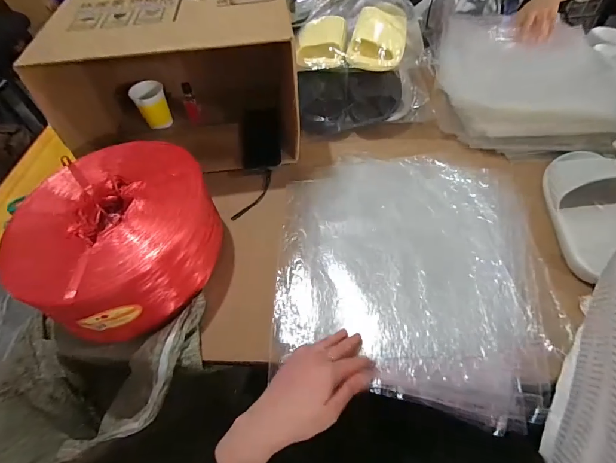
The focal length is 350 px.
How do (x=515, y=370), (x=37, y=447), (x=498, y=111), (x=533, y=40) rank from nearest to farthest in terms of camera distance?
(x=515, y=370) → (x=37, y=447) → (x=498, y=111) → (x=533, y=40)

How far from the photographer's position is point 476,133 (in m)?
0.67

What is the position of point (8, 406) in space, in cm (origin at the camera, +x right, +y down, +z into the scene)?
(-51.0, 29.8, 60.8)

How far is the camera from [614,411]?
0.924 ft

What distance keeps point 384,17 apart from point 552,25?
511 mm

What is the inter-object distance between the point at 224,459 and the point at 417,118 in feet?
2.28

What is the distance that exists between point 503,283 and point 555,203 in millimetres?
189

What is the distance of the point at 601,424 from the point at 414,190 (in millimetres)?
411

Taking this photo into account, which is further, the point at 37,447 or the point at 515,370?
the point at 37,447

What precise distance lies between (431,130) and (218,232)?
50.2cm

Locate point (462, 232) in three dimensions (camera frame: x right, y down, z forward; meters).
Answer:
(0.251, 0.002, 0.564)

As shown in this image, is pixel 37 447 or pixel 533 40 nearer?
pixel 37 447

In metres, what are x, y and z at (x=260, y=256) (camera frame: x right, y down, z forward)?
(-0.077, 0.041, 0.564)

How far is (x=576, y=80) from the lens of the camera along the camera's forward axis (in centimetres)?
72.8

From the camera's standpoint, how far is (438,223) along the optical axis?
578 mm

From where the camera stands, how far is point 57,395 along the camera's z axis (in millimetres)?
590

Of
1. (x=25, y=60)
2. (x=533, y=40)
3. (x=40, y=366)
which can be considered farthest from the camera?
(x=533, y=40)

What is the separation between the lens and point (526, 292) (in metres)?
0.50

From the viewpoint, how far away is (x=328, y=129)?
2.511 feet

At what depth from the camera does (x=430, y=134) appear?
0.75 m

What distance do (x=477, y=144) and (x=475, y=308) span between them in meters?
0.35

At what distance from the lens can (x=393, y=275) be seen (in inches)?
20.95

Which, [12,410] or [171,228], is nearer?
[171,228]
